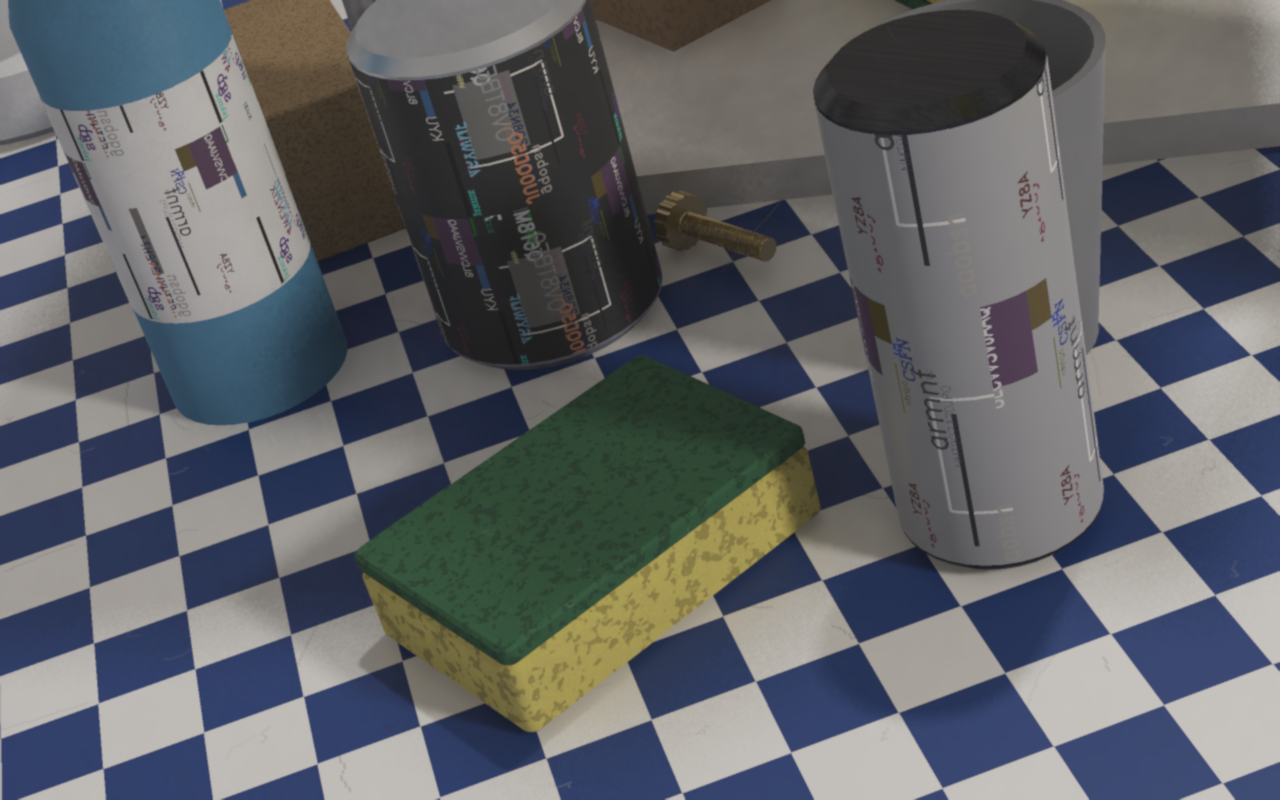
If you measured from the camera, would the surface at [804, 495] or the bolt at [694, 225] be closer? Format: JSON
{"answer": "surface at [804, 495]"}

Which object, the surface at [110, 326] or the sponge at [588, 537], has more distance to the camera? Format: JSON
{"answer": "surface at [110, 326]"}

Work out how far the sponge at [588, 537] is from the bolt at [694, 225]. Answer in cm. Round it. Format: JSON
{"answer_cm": 18}

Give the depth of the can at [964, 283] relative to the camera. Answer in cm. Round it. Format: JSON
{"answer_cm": 48}

